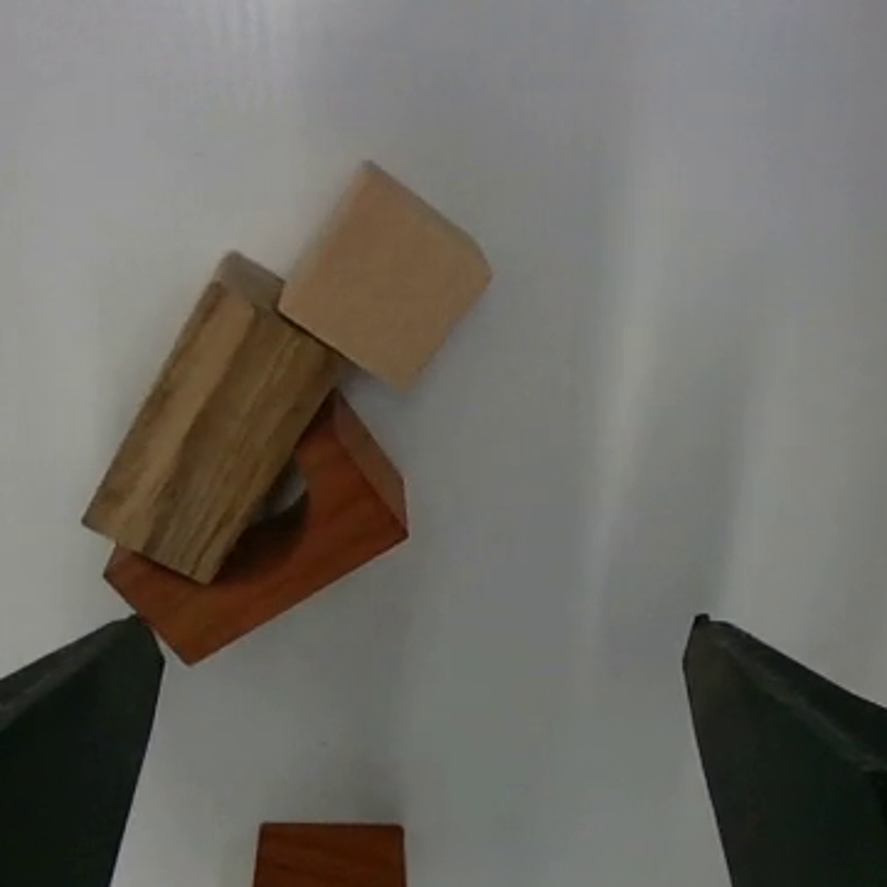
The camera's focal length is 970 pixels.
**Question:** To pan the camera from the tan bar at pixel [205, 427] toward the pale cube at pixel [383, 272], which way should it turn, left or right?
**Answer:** Right.

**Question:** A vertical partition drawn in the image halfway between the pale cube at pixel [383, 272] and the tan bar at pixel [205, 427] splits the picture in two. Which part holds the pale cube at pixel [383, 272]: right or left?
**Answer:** Right.

